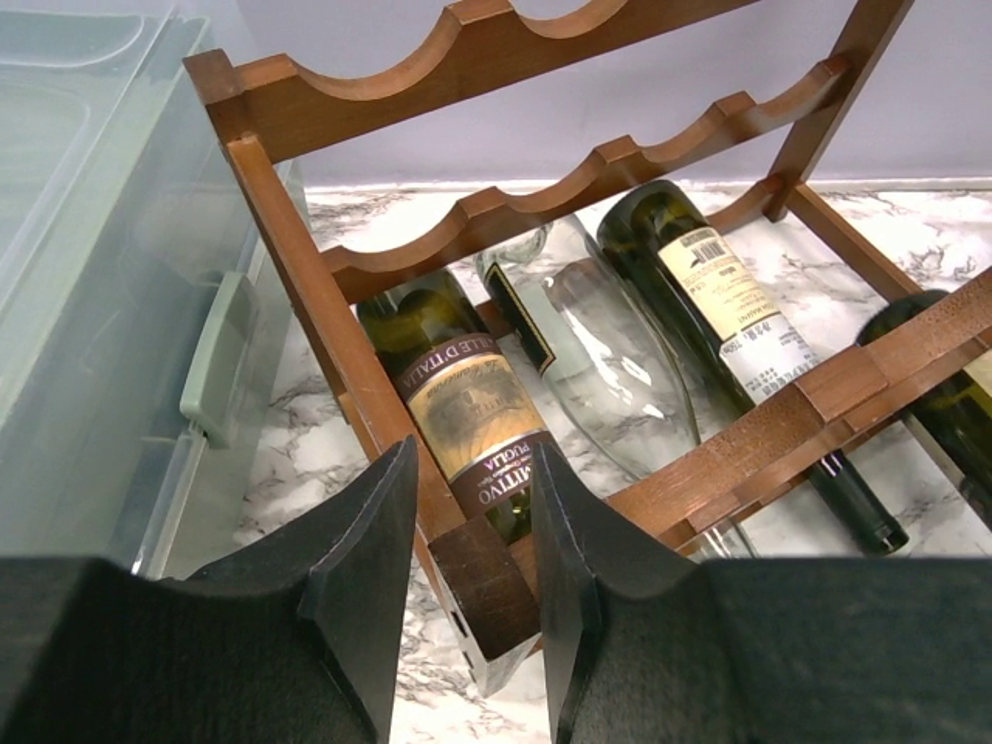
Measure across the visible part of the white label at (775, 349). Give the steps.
Actual span ≈ 5.3 cm
Edge pixels: (735, 377), (799, 334)
Apparent span = √((799 - 735)² + (377 - 334)²) = 77 px
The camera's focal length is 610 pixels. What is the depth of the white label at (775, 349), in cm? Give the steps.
Depth = focal length · actual span / apparent span = 610 · 5.3 / 77 = 42.0 cm
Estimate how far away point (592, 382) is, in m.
0.390
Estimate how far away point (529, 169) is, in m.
0.564
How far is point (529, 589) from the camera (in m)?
0.132
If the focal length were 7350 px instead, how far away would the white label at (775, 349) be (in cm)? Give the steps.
Depth = focal length · actual span / apparent span = 7350 · 5.3 / 77 = 505.9 cm
